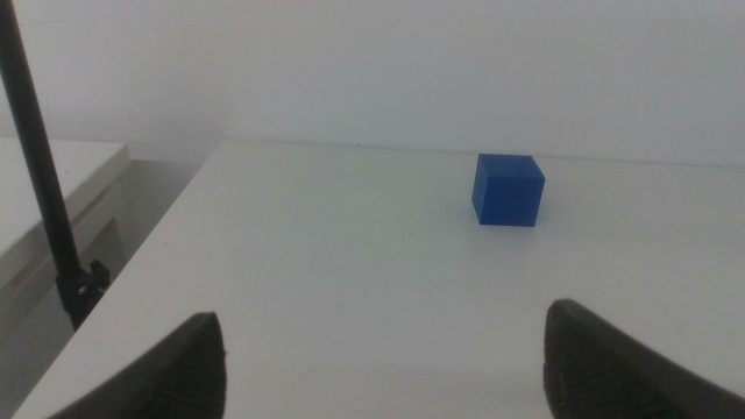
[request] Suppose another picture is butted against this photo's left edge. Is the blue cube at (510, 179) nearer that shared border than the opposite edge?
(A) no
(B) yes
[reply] A
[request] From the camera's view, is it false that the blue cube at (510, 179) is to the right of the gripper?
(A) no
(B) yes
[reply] A
